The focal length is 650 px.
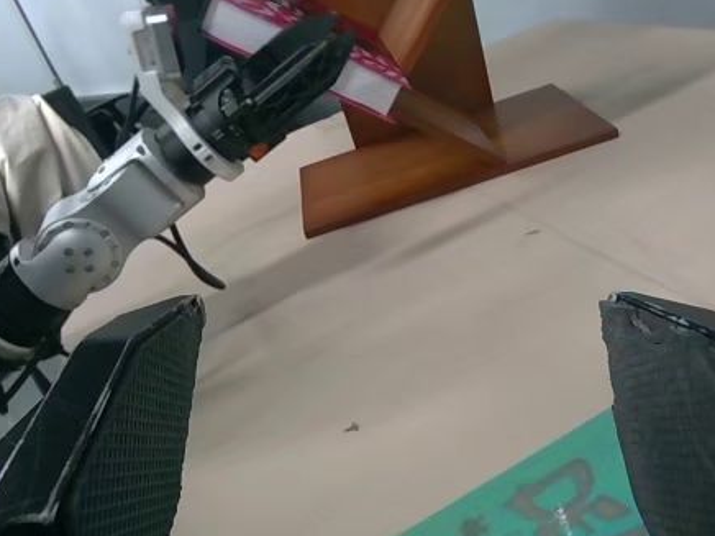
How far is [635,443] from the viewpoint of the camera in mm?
94

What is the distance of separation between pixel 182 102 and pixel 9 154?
1.325m

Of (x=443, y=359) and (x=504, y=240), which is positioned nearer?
(x=443, y=359)

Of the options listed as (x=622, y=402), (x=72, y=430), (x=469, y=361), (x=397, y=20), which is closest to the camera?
(x=72, y=430)

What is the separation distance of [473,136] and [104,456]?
1.764 ft

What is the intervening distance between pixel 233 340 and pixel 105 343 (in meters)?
0.415

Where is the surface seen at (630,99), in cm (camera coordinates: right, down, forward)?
(25.7, -15.9, 60.2)

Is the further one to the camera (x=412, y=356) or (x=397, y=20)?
(x=397, y=20)

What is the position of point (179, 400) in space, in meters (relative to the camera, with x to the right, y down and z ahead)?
(-0.025, 0.019, 0.090)

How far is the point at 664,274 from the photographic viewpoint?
1.269 feet

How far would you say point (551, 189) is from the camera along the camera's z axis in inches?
20.23

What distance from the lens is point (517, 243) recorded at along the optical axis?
0.467 metres

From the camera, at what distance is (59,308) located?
438 mm

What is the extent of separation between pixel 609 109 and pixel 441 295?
28.8 centimetres

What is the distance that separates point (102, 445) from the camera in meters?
0.065

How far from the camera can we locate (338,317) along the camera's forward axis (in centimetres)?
46.4

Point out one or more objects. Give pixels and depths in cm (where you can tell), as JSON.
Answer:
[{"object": "bookshelf", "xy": [433, 102]}, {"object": "pink book", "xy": [255, 13], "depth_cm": 45.0}]

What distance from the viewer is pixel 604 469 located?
0.266 m
